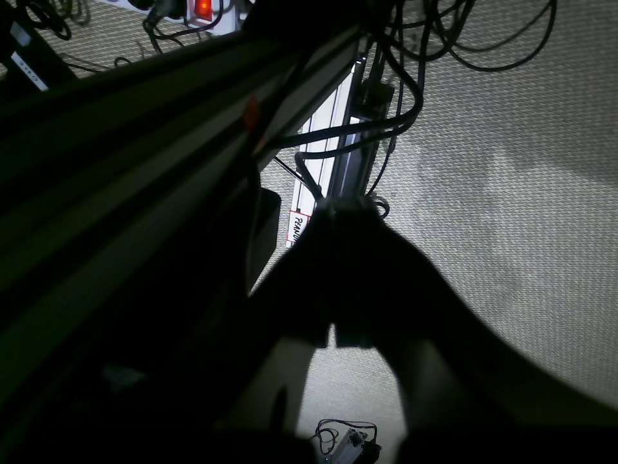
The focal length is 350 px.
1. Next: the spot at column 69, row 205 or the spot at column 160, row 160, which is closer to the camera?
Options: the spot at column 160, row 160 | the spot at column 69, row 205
the spot at column 69, row 205
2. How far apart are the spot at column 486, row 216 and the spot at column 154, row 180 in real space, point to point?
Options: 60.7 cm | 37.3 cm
60.7 cm
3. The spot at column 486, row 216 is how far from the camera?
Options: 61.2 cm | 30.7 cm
61.2 cm
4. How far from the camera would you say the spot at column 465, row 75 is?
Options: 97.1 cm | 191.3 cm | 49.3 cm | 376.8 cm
49.3 cm
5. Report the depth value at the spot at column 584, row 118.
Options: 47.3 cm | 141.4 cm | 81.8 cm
47.3 cm
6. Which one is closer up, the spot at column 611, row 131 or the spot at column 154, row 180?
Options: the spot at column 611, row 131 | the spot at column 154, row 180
the spot at column 154, row 180
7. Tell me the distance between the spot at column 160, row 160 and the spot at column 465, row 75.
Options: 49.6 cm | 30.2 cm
49.6 cm
